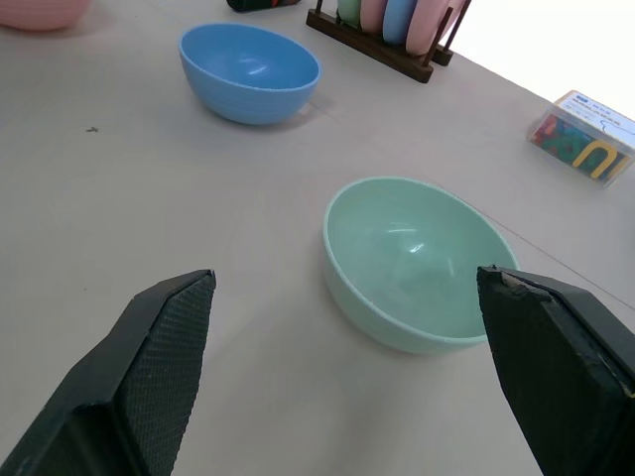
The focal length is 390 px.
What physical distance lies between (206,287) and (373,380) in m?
0.16

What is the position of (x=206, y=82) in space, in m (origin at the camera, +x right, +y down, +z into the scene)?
(-0.089, -0.131, 0.328)

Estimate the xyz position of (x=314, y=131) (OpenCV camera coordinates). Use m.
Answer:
(0.002, -0.110, 0.404)

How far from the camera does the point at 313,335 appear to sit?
0.24m

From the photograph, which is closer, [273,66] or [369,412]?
[369,412]

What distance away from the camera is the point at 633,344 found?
0.06 m

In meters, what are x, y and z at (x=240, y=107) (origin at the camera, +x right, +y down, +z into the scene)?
(-0.063, -0.114, 0.343)

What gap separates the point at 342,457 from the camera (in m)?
0.20

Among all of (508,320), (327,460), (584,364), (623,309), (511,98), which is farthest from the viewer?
(511,98)

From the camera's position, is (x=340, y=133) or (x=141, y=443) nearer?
(x=141, y=443)

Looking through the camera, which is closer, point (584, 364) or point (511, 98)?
point (584, 364)

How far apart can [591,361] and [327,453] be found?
0.17 m

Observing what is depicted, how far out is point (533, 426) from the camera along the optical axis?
74 millimetres

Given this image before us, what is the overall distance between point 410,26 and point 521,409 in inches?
22.16

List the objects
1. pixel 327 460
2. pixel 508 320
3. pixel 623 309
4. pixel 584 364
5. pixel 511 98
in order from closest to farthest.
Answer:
1. pixel 584 364
2. pixel 508 320
3. pixel 327 460
4. pixel 623 309
5. pixel 511 98

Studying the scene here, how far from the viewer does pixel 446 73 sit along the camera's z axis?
0.62 m

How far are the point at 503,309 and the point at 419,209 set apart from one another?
0.22 meters

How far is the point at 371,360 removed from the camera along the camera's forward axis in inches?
9.41

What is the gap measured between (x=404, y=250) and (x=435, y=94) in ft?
1.17

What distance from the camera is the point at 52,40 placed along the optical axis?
39.9 centimetres

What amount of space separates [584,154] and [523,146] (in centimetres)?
7.6

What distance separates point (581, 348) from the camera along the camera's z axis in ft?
0.21

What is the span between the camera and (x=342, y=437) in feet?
0.67
